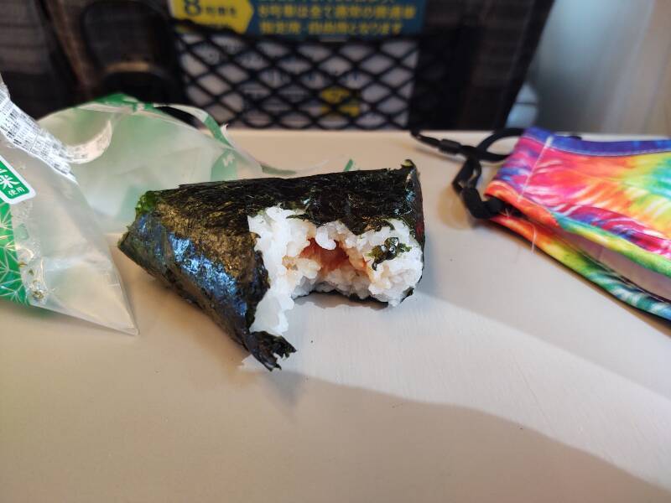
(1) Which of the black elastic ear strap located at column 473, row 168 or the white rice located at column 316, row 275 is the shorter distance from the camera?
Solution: The white rice
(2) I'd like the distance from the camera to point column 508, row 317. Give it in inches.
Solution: Approx. 8.0 in
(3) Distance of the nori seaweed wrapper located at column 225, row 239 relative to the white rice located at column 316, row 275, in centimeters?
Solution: Approx. 3.3 cm
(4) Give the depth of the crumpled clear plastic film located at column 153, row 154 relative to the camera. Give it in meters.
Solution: Approx. 0.231 m
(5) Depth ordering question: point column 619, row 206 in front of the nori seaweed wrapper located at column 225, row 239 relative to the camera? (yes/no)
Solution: No
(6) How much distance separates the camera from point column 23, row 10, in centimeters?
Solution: Approx. 28.3 cm
